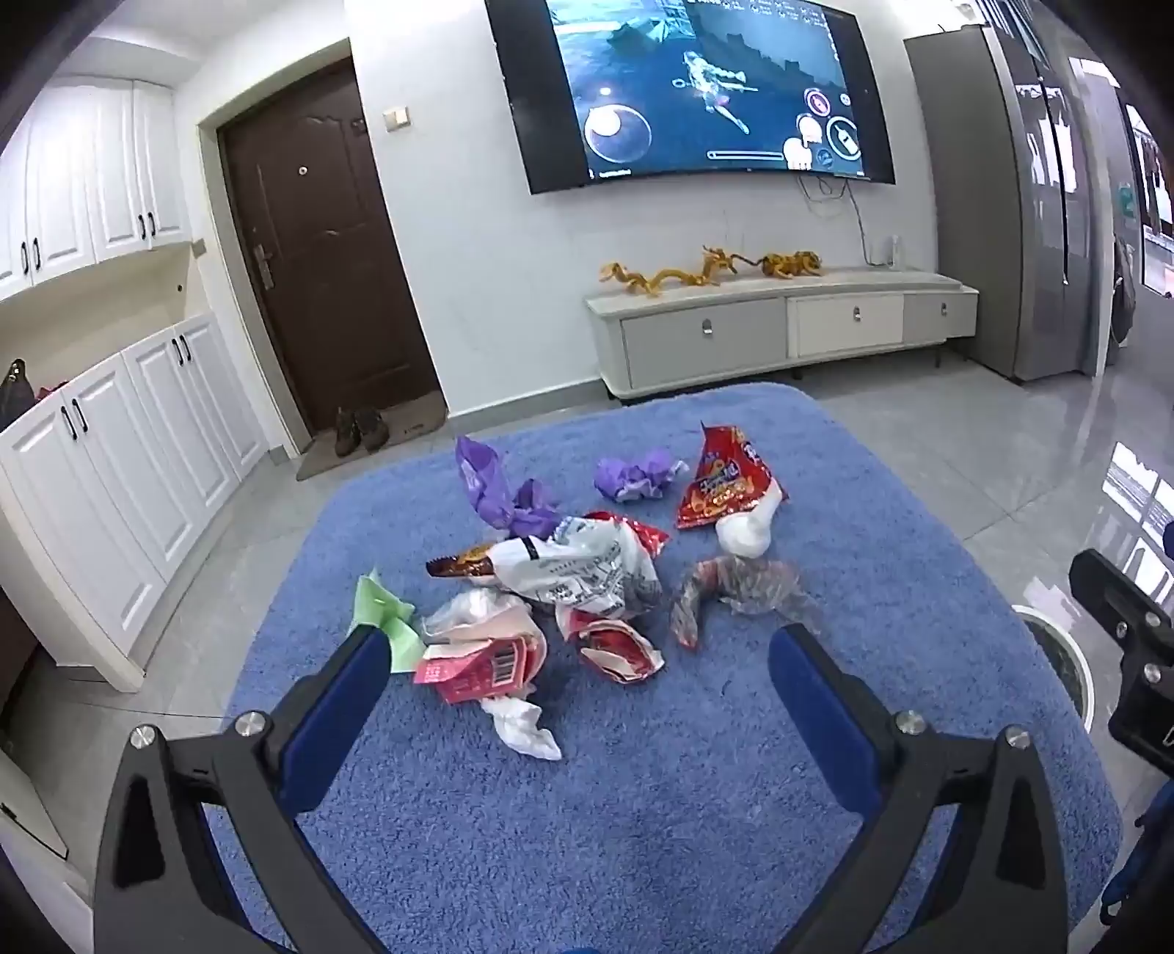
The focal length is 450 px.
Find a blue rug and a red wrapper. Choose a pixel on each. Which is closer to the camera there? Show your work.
Blue rug: pixel (687, 823), depth ≈ 16.3 cm
Red wrapper: pixel (731, 478), depth ≈ 32.4 cm
Compare the depths: 16.3 < 32.4
Answer: blue rug
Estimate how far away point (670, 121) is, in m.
1.097
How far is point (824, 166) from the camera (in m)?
1.204
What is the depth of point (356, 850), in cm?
16.2
